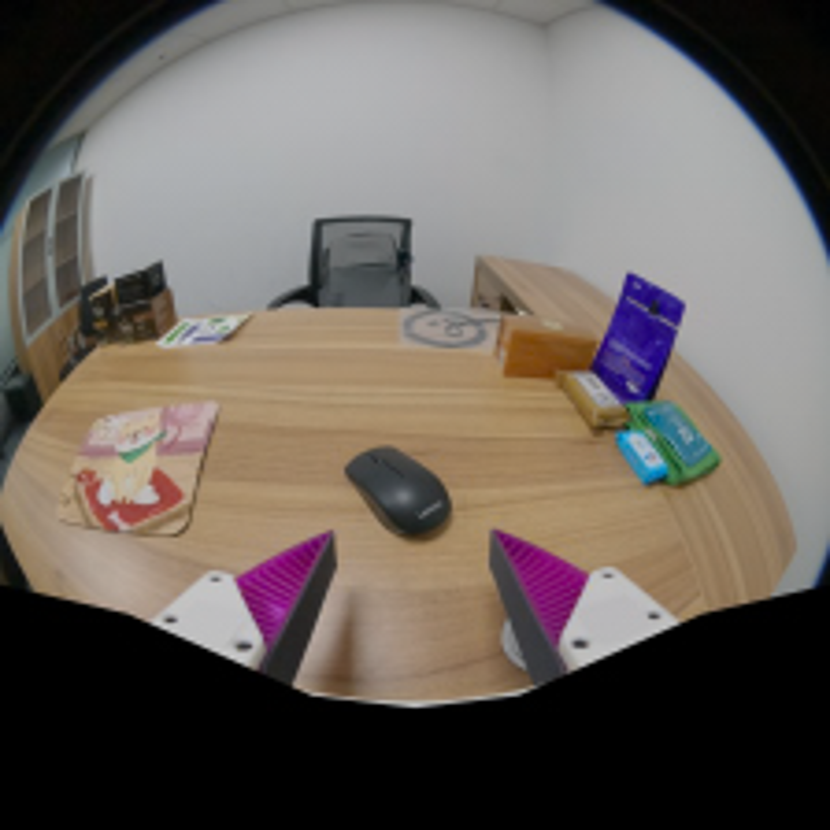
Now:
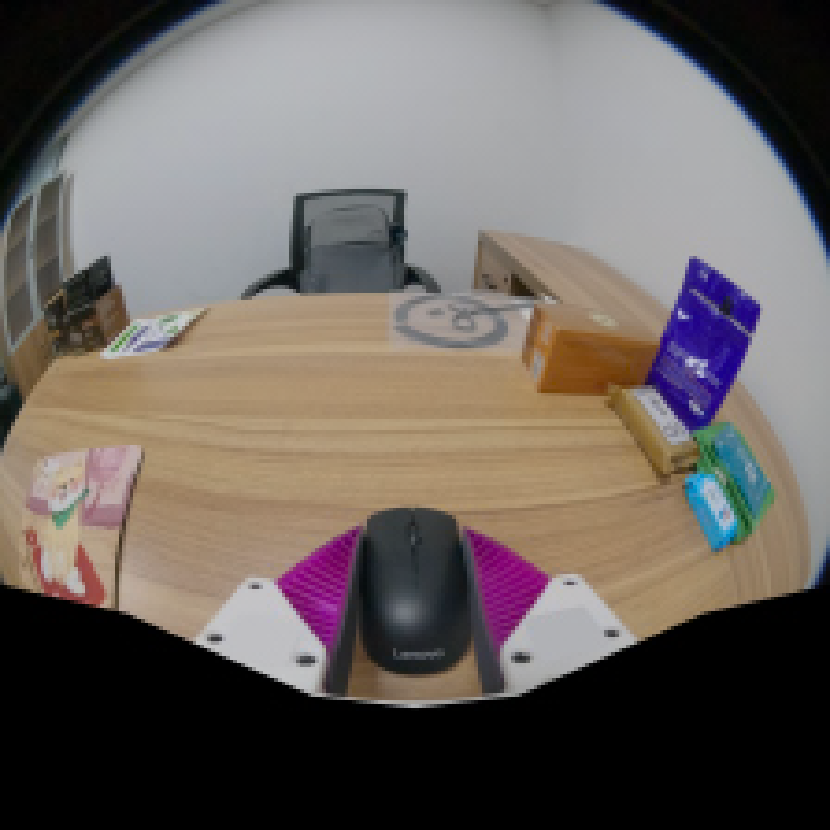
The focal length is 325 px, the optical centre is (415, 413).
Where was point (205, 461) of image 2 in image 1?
[274, 409]
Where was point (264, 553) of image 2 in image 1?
[320, 456]
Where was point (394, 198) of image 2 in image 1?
[402, 226]
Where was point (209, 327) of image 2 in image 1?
[258, 328]
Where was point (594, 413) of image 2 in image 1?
[544, 389]
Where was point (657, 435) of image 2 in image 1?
[588, 401]
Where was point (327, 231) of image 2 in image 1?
[343, 254]
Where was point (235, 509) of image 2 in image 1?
[299, 434]
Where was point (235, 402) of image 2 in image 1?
[291, 376]
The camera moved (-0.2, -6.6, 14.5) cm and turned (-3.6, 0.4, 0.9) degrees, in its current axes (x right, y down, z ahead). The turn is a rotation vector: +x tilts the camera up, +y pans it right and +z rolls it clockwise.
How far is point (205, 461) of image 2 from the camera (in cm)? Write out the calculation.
Match in image 1: (274, 409)
Lens distortion: too large to triangulate
Depth ≈ 22.9 cm
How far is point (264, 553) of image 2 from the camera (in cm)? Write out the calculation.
Match in image 1: (320, 456)
Lens distortion: too large to triangulate
Depth ≈ 18.0 cm
